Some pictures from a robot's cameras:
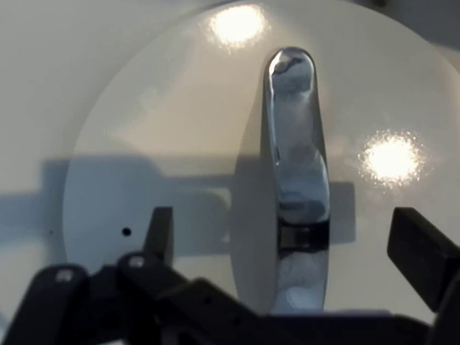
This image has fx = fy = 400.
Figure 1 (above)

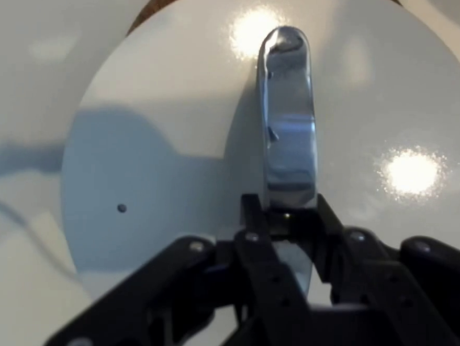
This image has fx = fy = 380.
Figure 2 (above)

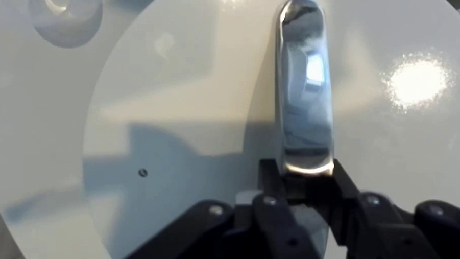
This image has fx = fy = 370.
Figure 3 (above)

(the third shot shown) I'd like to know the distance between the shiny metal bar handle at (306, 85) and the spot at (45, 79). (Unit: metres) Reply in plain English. The straight-line distance between the shiny metal bar handle at (306, 85) and the spot at (45, 79) is 0.306 m.
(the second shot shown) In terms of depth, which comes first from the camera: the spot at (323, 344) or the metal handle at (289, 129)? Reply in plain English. Of the spot at (323, 344) and the metal handle at (289, 129), the one in front from the camera's view is the spot at (323, 344).
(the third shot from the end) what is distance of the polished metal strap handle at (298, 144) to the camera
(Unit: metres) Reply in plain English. Measured from the camera, the polished metal strap handle at (298, 144) is 0.170 m away.
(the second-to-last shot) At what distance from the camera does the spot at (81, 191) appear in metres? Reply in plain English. Along the camera's viewing axis, the spot at (81, 191) is 0.177 m out.
